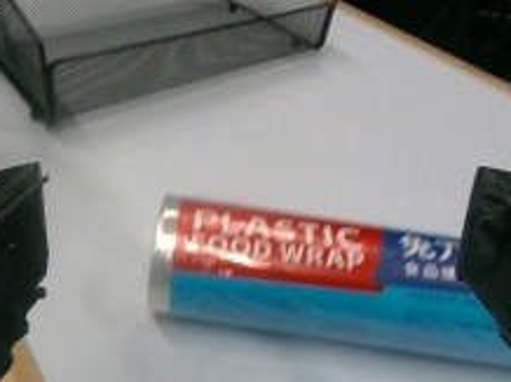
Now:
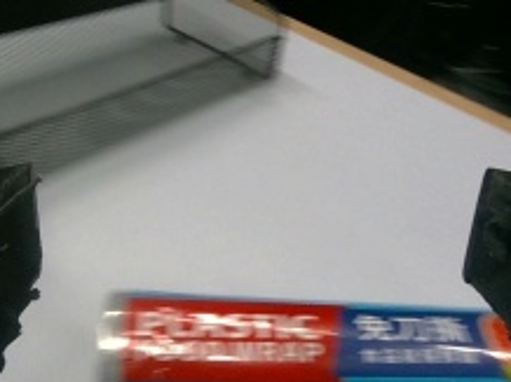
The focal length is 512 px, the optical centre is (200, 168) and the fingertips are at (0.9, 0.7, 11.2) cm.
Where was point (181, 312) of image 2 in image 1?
[233, 217]
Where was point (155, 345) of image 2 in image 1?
[207, 243]
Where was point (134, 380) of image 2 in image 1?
[184, 271]
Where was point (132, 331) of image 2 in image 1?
[186, 229]
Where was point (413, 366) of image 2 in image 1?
[452, 282]
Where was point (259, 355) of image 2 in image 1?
[305, 257]
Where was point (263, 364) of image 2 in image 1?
[310, 265]
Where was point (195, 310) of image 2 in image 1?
[247, 217]
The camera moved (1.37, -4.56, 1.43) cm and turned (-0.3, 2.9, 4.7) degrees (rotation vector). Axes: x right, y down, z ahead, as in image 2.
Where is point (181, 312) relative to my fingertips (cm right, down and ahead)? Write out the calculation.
Same point in image 1: (233, 217)
Lens distortion: small
Without the rotation = (233, 217) rotated by (0.3, -2.9, -4.7) degrees = (211, 212)
Shift in y = 212 - 312 = -100 px
Pixels from centre = 212 - 168 = 44 px
Depth = (focal length * move down - pixels from centre * move ahead) / shift = (512 * (-4.56) - 44 * 1.43) / (-100) = (-2334.72 - 62.92) / (-100) = -2397.64 / (-100) = 24.0 cm
Right of the camera = (x - centre x) * depth / focal length = (181 - 200) * 24.0 / 512 = -0.9 cm
Down from the camera = (y - centre y) * depth / focal length = (312 - 168) * 24.0 / 512 = 6.8 cm
From the fingertips = (right, down, depth) - fingertips = (-0.9, 6.8, 24.0) - (0.9, 0.7, 11.2) = (-1.8, 6.1, 12.8) cm
Between the fingers? no
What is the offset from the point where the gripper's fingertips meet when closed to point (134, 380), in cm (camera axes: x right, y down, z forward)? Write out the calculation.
Same point in image 1: (184, 271)
Lens distortion: small
Without the rotation = (184, 271) rotated by (0.3, -2.9, -4.7) degrees = (166, 270)
Shift in y = 270 - 380 = -110 px
Pixels from centre = 270 - 168 = 102 px
Depth = (focal length * move down - pixels from centre * move ahead) / shift = (512 * (-4.56) - 102 * 1.43) / (-110) = (-2334.72 - 145.86) / (-110) = -2480.58 / (-110) = 22.6 cm
Right of the camera = (x - centre x) * depth / focal length = (134 - 200) * 22.6 / 512 = -2.9 cm
Down from the camera = (y - centre y) * depth / focal length = (380 - 168) * 22.6 / 512 = 9.4 cm
From the fingertips = (right, down, depth) - fingertips = (-2.9, 9.4, 22.6) - (0.9, 0.7, 11.2) = (-3.8, 8.7, 11.4) cm
Between the fingers? no
